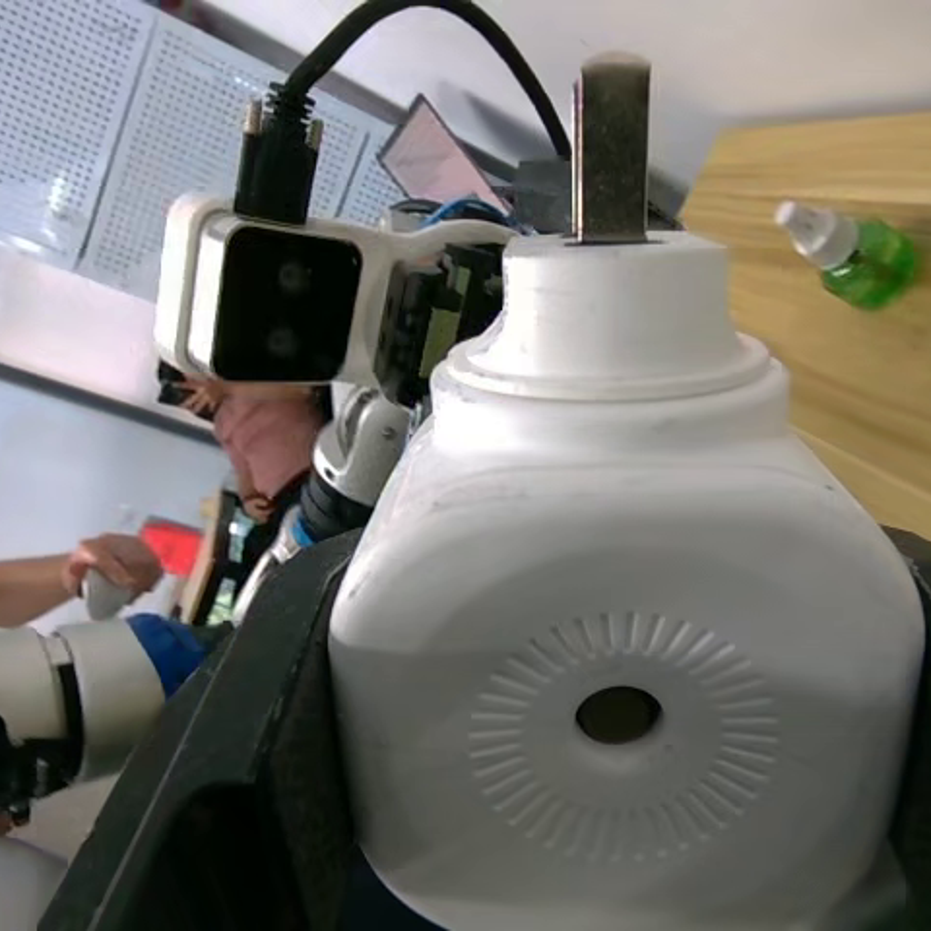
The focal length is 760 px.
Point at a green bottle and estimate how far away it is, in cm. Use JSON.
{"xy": [867, 260], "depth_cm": 39.1}
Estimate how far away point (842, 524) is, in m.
0.066
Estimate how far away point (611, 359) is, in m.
0.067
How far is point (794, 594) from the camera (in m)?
0.067
